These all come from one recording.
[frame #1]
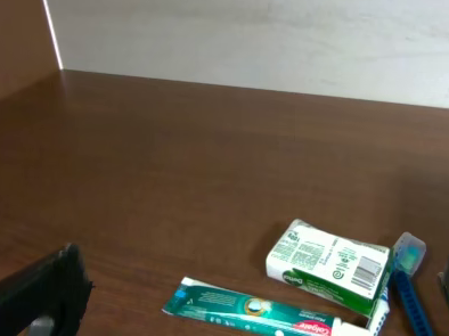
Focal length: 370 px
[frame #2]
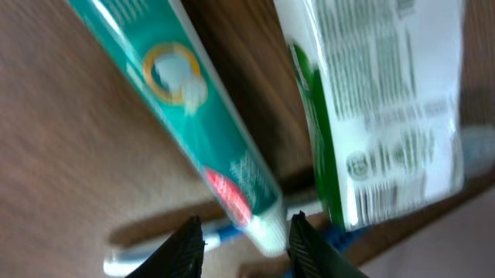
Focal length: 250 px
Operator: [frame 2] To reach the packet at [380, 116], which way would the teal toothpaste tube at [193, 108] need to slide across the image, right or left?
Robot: right
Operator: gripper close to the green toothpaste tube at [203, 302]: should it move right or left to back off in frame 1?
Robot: right
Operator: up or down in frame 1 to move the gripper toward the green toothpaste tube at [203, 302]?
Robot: down
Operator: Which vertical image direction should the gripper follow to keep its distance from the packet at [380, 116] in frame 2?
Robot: down
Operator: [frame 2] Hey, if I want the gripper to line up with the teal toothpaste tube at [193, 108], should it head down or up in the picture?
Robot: up
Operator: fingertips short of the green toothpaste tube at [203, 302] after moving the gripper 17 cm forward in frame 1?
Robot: no
